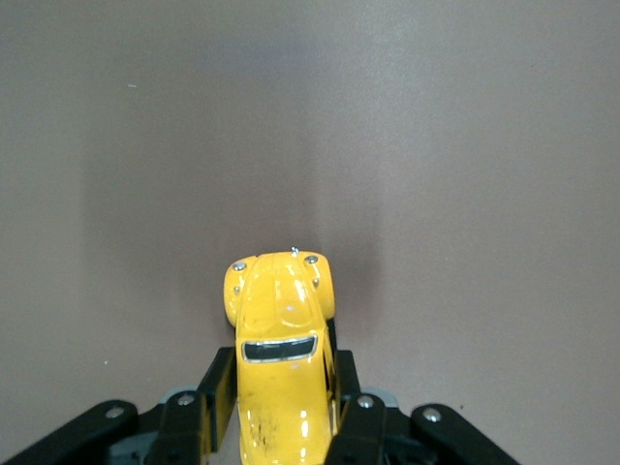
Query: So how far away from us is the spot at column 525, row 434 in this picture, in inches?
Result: 6.8 in
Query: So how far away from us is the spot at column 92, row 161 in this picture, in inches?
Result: 7.1 in
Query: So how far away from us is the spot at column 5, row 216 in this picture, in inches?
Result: 7.0 in
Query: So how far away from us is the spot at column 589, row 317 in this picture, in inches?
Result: 6.9 in
